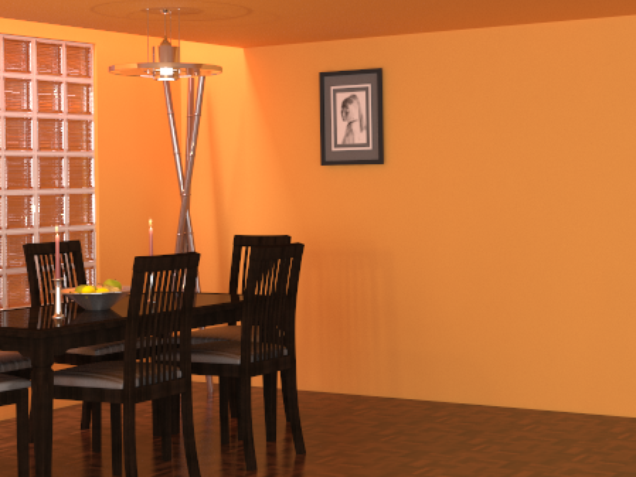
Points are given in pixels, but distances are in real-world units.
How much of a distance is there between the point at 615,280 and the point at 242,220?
6.74 feet

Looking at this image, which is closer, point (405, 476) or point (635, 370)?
point (405, 476)

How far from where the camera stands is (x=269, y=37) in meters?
5.96

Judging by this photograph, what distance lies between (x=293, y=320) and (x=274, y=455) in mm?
510

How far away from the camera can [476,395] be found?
5726 millimetres

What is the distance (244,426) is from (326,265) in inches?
66.2

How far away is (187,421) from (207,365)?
375 millimetres

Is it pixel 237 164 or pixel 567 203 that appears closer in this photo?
pixel 567 203

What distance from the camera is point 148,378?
423 centimetres

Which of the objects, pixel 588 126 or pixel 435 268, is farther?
pixel 435 268

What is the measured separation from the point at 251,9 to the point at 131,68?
0.53 meters

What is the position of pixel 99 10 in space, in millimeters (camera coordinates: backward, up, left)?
(-5019, 895, 848)

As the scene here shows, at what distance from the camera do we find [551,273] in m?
5.47

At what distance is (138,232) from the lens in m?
6.47

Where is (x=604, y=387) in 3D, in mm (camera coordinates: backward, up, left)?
(-5346, -643, -1228)

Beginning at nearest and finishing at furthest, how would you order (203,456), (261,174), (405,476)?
(405,476) → (203,456) → (261,174)

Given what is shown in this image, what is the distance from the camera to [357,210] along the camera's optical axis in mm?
6065

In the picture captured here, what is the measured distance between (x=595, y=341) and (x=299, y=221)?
1.66 meters

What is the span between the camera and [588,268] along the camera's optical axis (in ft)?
17.6

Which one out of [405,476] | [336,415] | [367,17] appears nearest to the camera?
[405,476]

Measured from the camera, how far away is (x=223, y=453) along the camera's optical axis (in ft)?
16.2

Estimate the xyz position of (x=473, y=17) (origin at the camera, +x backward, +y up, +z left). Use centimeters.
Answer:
(-525, 94, -66)

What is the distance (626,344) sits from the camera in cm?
527
